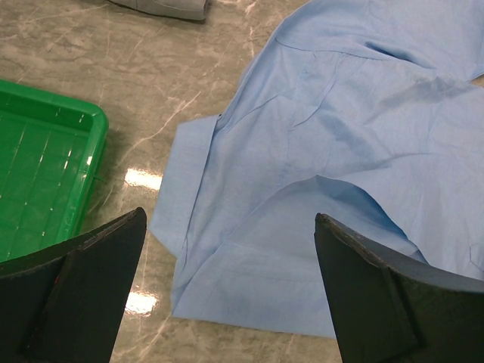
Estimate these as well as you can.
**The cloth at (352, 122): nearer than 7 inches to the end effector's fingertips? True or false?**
false

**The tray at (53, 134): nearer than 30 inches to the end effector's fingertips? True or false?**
true

